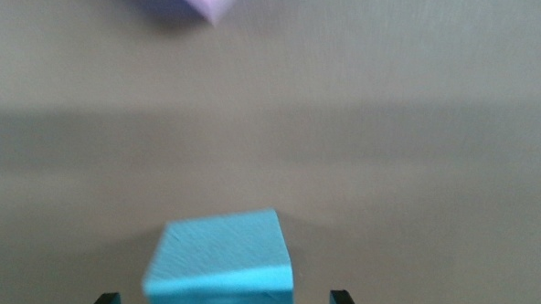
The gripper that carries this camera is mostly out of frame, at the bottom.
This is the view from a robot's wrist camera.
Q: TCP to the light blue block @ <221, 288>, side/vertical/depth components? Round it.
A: left 0.00 m, up 0.02 m and back 0.03 m
